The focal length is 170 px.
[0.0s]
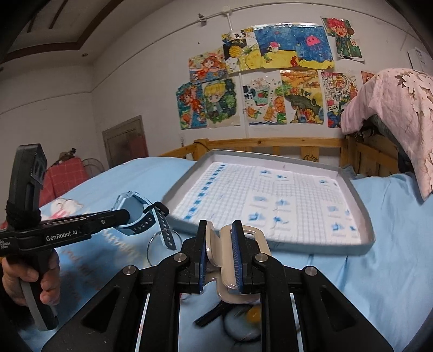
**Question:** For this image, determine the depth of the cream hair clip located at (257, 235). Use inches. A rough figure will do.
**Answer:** In camera coordinates, the cream hair clip located at (257, 235) has a depth of 5 in.

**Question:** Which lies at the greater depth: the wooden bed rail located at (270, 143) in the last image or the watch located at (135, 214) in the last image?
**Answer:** From the camera's viewpoint, the farther of the wooden bed rail located at (270, 143) in the last image and the watch located at (135, 214) in the last image is the wooden bed rail.

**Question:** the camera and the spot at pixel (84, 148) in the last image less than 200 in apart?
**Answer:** yep

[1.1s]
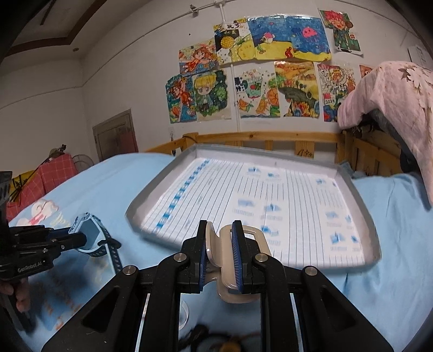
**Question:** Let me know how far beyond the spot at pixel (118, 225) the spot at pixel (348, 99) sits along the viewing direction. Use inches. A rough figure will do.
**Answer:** Seen from the camera, the spot at pixel (348, 99) lies further off than the spot at pixel (118, 225) by about 13 in.

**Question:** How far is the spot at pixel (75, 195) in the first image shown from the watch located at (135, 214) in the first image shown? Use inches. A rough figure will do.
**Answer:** The 3D distance between the spot at pixel (75, 195) in the first image shown and the watch located at (135, 214) in the first image shown comes to 14 in.

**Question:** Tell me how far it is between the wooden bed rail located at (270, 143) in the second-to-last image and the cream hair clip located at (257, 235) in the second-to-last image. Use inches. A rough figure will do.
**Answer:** Measured point to point, the wooden bed rail located at (270, 143) in the second-to-last image and the cream hair clip located at (257, 235) in the second-to-last image are 39 in apart.

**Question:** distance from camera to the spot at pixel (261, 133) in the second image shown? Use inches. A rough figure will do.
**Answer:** The spot at pixel (261, 133) in the second image shown is at a depth of 38 in.

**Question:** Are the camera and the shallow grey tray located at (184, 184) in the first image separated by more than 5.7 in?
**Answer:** yep

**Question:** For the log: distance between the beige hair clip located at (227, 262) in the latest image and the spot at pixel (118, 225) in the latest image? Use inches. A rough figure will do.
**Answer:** The 3D distance between the beige hair clip located at (227, 262) in the latest image and the spot at pixel (118, 225) in the latest image comes to 9 in.

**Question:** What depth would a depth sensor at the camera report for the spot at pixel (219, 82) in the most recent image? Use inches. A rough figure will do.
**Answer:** The spot at pixel (219, 82) in the most recent image sits 38 in from the camera.

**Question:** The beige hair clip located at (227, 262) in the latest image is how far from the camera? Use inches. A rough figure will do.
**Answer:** Looking through the camera, the beige hair clip located at (227, 262) in the latest image is about 4 in away.

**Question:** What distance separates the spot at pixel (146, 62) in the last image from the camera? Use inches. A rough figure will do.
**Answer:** The spot at pixel (146, 62) in the last image sits 42 in from the camera.

